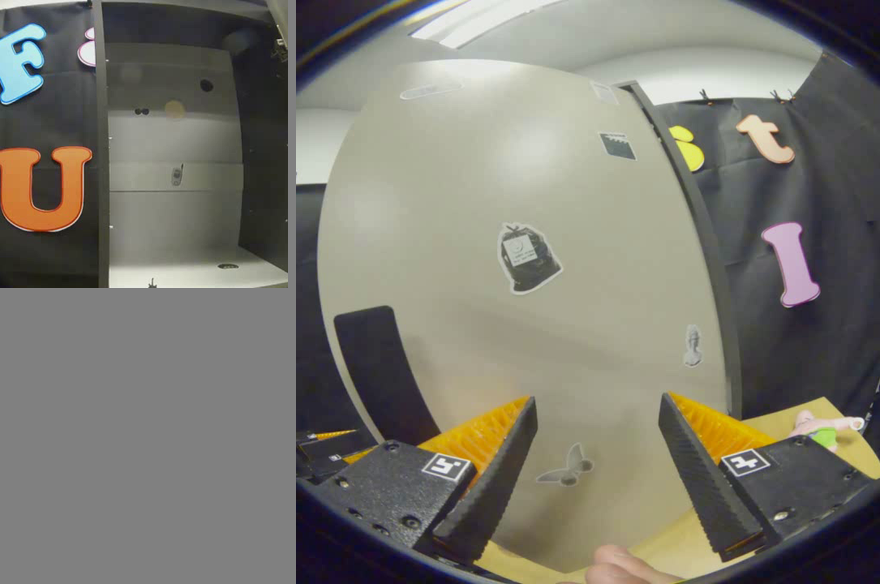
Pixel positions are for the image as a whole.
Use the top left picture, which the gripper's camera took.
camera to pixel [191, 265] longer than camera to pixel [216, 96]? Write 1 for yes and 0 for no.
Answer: 0
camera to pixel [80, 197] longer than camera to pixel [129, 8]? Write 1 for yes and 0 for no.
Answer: 1
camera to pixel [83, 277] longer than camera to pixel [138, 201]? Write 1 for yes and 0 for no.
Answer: 1
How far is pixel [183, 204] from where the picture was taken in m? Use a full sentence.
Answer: The image puts pixel [183, 204] at a depth of 0.639 m.
